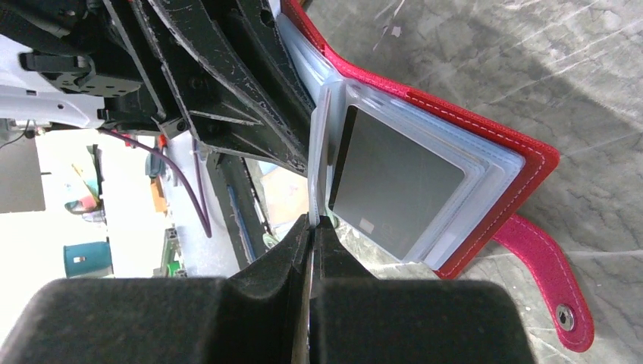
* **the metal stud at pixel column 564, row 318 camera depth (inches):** 5
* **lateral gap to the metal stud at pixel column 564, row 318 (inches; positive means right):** 4
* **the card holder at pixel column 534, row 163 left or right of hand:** right
